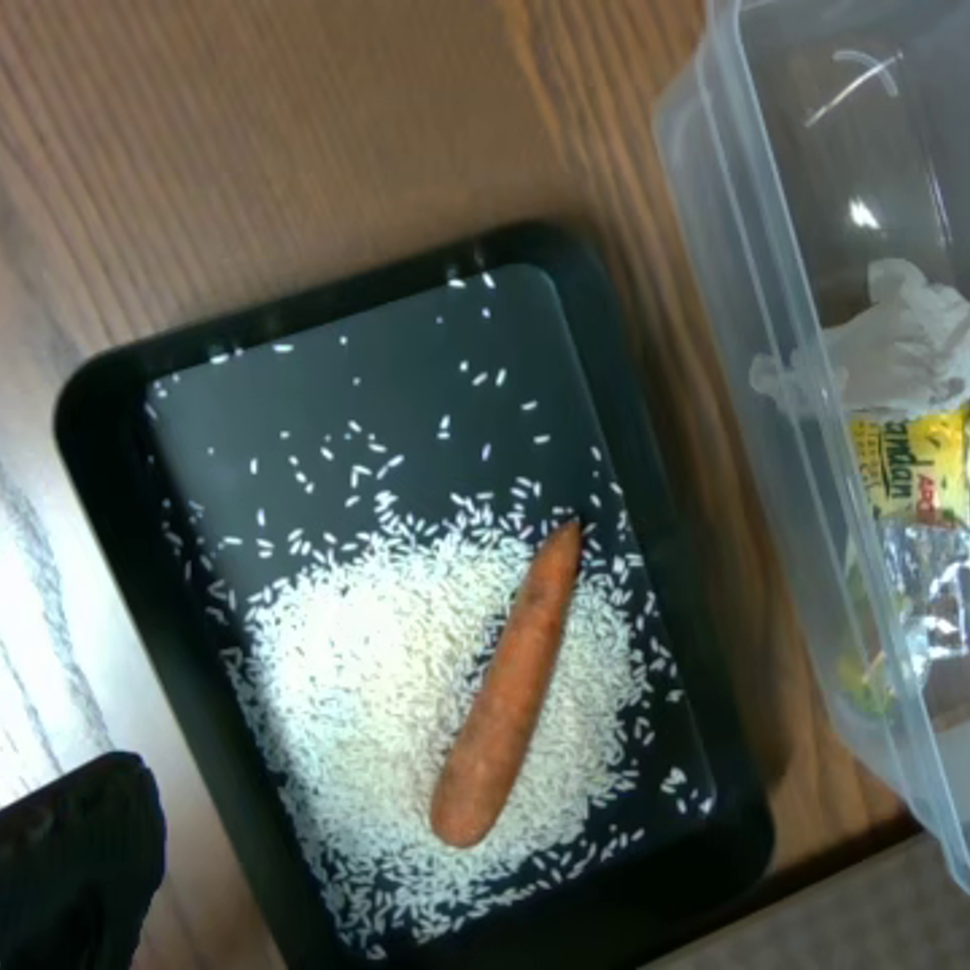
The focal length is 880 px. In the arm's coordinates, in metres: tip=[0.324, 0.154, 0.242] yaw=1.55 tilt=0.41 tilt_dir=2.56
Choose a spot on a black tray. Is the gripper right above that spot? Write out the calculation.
Black tray: pixel (192, 402)
Where the gripper would land: (415, 501)
Error right in the picture: about -0.080 m
Error up in the picture: about 0.037 m
Picture right, in the arm's axes = (cos(yaw), sin(yaw)) = (cos(1.55), sin(1.55)) = (0.021, 1.000)
Picture up, in the arm's axes = (-sin(yaw), cos(yaw)) = (-1.000, 0.021)
Move = error right * picture right + error up * picture up = -0.080 * (0.021, 1.000) + 0.037 * (-1.000, 0.021) = (-0.039, -0.079) m
Target = tip + move = (0.324, 0.154) + (-0.039, -0.079) = (0.285, 0.075) m
Length of the move = sqrt((-0.039)^2 + (-0.079)^2) = 0.088 m
Lined up (within 0.02 m)? 0.088 >= 0.02, so no
